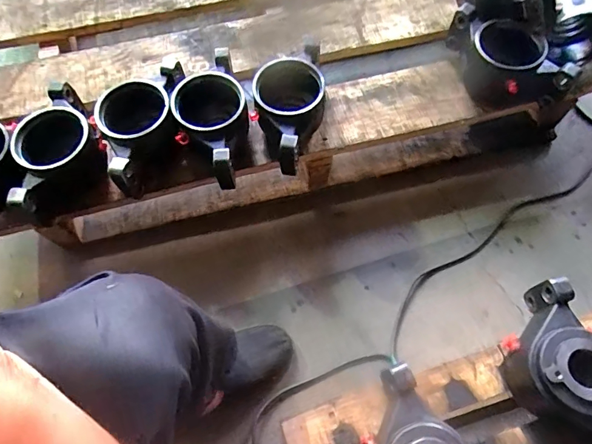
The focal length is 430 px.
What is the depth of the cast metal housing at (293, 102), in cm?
71.8
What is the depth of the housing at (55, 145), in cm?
67.9
